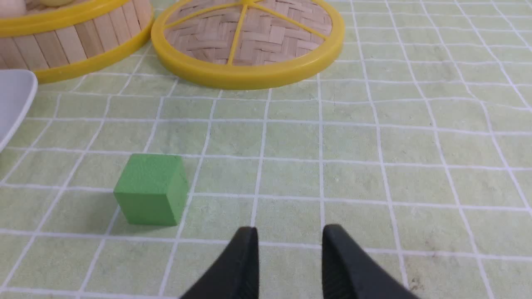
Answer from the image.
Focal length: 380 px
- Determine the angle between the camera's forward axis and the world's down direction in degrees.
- Roughly 46 degrees
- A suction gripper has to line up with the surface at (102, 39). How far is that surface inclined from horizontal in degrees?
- Roughly 88 degrees
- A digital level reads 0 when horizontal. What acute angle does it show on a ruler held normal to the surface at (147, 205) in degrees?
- Roughly 0 degrees
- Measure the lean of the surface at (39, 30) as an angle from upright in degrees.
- Roughly 1 degree
